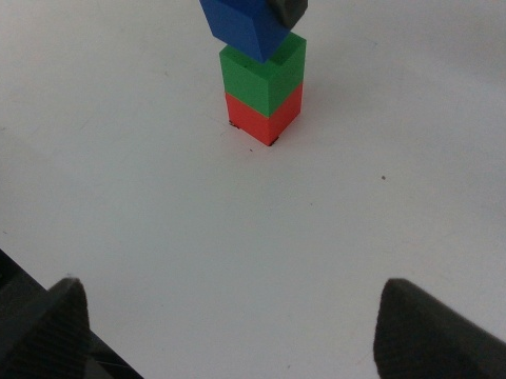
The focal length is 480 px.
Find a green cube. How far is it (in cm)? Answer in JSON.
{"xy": [260, 83], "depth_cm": 37.8}
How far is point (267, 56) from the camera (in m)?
0.35
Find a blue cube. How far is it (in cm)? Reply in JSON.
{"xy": [244, 22], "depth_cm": 31.8}
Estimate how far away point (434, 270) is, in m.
0.39
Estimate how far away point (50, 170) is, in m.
0.48
